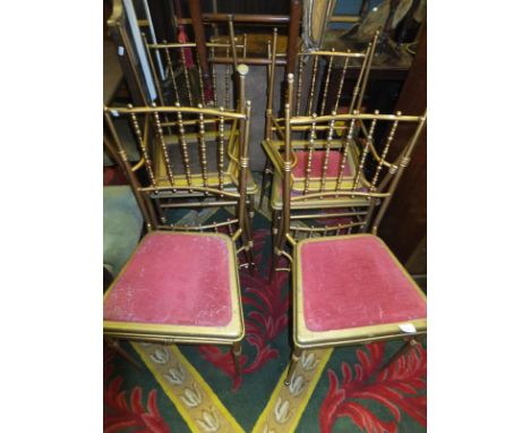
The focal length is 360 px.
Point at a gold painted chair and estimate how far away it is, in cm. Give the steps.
Pixel: (348, 261)
Edges: (345, 345), (359, 113)
Size in pixels = sqrt((359 - 345)^2 + (345 - 113)^2) = 232 px
True size: about 57.5 cm
Depth = focal length * true size / size in pixels = 360 * 57.5 / 232 = 89.2 cm
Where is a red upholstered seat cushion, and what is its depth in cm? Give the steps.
Pixel: (174, 282)
Edges: (104, 302), (232, 264)
Size in pixels = sqrt((232 - 104)^2 + (302 - 264)^2) = 134 px
True size: about 32.4 cm
Depth = focal length * true size / size in pixels = 360 * 32.4 / 134 = 87.0 cm
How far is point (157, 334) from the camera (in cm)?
80.7
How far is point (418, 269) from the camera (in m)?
1.183
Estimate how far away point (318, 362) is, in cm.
111.2
